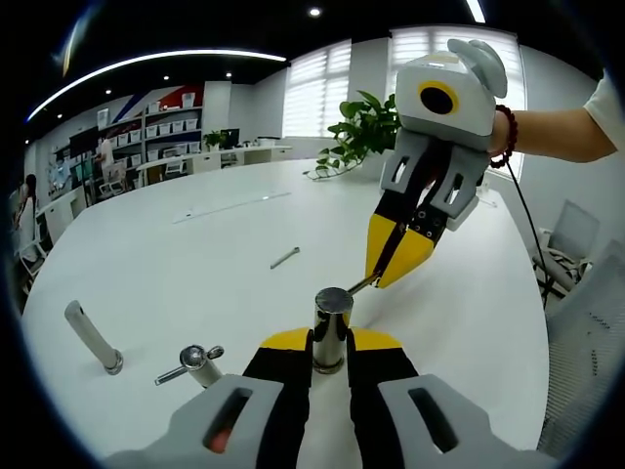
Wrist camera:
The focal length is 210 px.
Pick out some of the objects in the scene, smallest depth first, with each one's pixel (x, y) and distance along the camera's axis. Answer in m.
- green leafy plant: [370, 127]; 0.646 m
- white window blind: [316, 87]; 2.943 m
- white storage bin: [187, 99]; 3.174 m
- white storage bin: [181, 149]; 3.572 m

